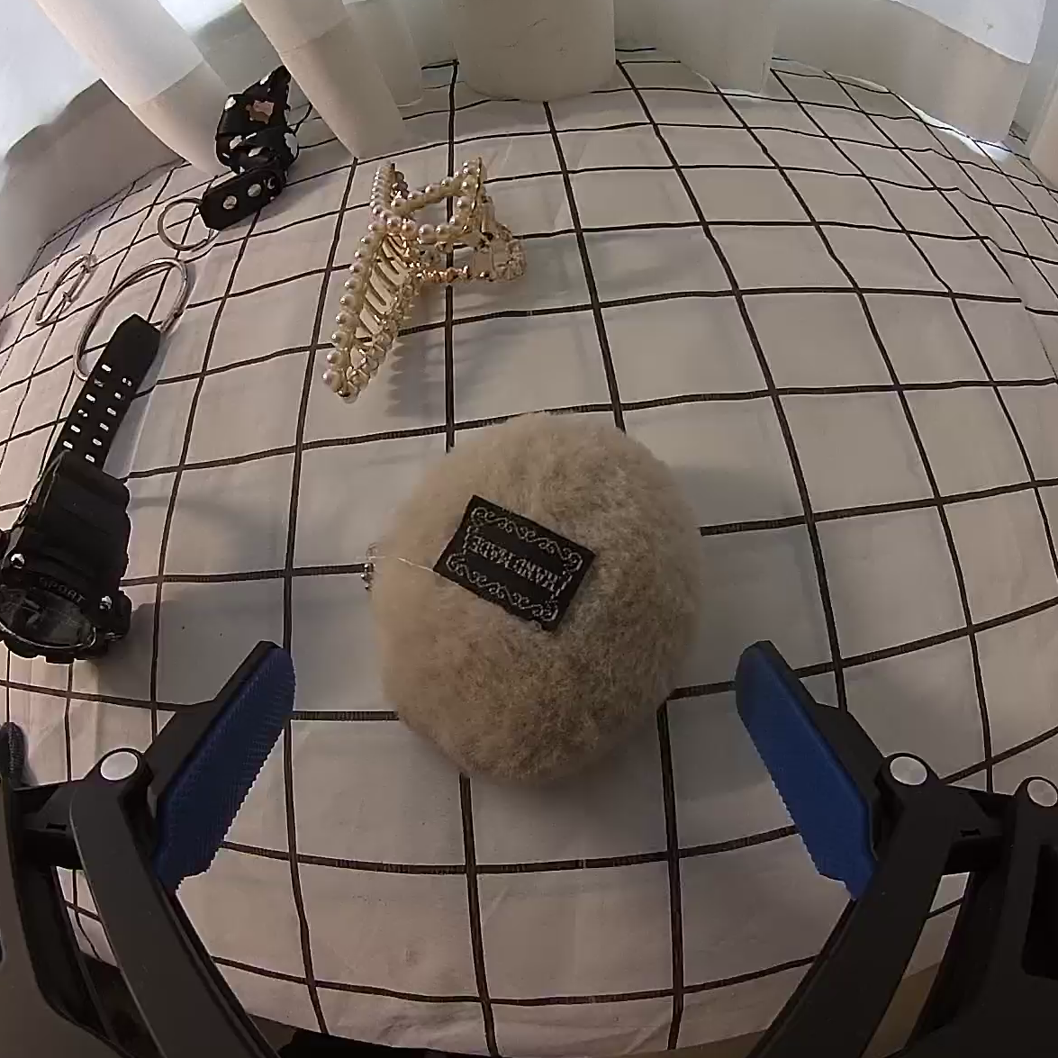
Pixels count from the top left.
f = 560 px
Operator: how wide is the beige fluffy pompom @ 538,614, more than 0.08 m? Yes or no?
Robot: no
Operator: What's the range from the camera to the watch @ 61,543? [m]
Robot: about 0.110 m
Operator: What's the z-distance of the beige fluffy pompom @ 538,614 from the camera? [m]
Robot: about 0.094 m
